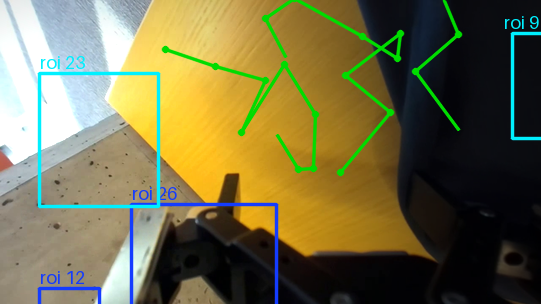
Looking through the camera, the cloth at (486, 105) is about 0.15 metres away.
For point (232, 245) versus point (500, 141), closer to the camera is point (232, 245).
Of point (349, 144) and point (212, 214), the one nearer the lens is point (212, 214).
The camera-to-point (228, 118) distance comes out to 0.24 metres.
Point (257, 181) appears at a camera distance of 0.25 metres.
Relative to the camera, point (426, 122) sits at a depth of 0.16 metres.
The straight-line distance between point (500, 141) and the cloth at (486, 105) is 0.02 metres.
